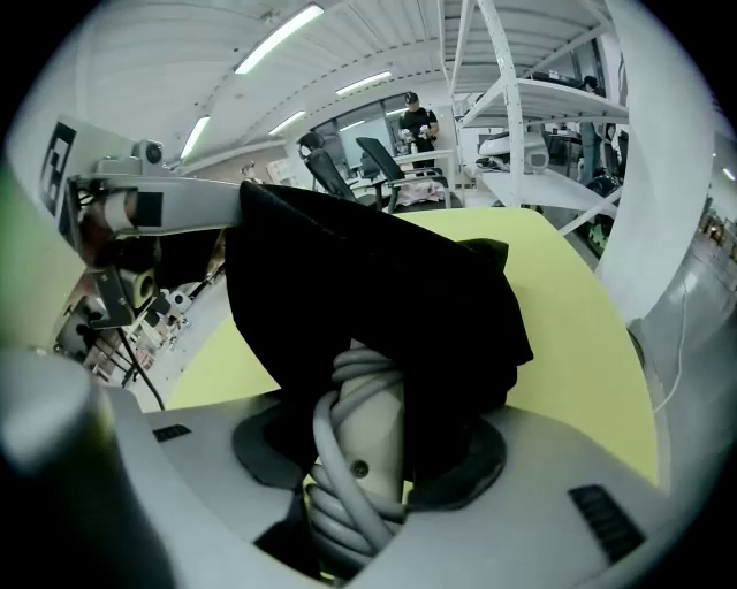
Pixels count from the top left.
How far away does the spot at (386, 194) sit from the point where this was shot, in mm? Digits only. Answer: 1503
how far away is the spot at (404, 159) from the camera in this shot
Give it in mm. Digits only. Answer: 1685
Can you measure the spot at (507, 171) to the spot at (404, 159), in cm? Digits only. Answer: 130.1
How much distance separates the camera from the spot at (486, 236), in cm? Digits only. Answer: 27.1
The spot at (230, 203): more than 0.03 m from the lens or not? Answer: yes
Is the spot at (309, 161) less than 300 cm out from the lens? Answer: yes
